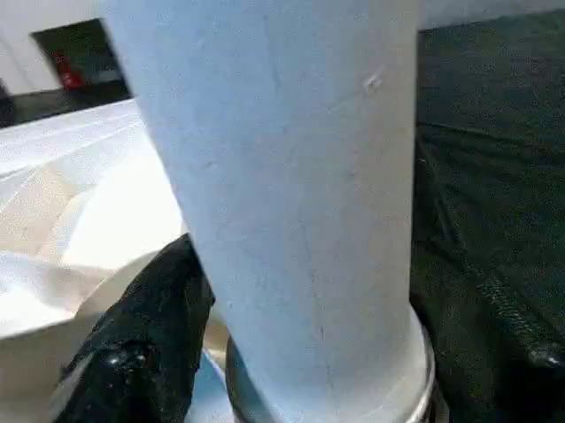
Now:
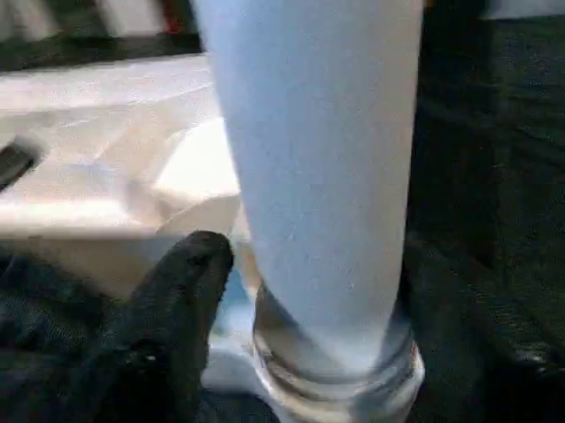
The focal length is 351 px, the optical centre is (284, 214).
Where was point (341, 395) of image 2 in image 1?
out of view
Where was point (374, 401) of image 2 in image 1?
out of view
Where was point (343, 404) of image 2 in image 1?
out of view
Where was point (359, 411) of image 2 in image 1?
out of view
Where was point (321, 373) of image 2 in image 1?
out of view
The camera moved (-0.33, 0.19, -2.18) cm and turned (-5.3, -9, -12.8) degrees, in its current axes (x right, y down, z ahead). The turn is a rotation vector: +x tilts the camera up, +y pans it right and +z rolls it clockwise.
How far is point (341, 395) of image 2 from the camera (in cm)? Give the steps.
Same point in image 1: out of view, so can't triangulate
Depth by eye ~ 7.8 cm
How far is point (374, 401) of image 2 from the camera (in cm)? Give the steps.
Same point in image 1: out of view, so can't triangulate
Depth by eye ~ 7.8 cm
